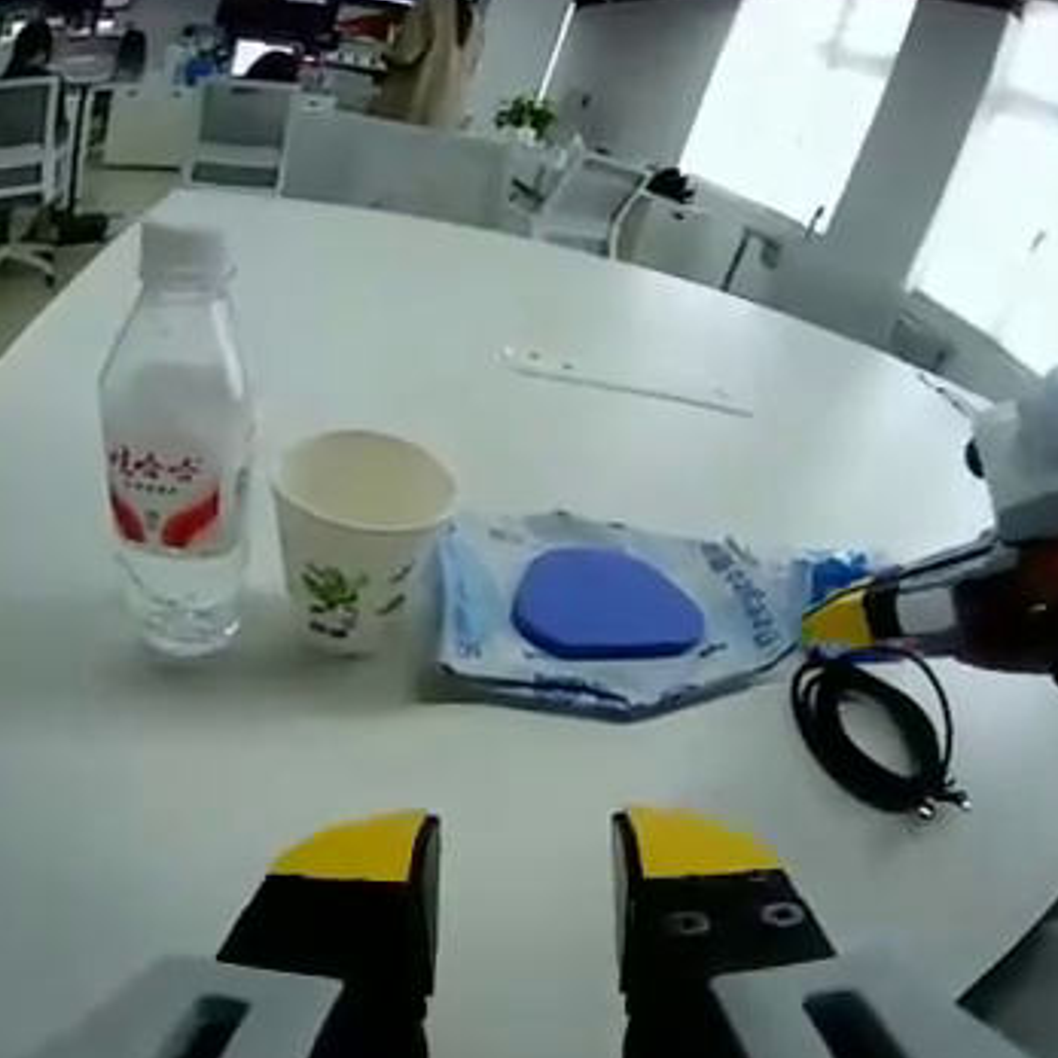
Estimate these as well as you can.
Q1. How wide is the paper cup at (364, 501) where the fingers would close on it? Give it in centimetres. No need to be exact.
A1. About 6 centimetres.

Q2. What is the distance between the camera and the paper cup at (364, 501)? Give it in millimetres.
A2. About 277 millimetres from the camera.

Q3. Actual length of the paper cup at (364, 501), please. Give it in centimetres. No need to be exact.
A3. It's about 9 centimetres long.

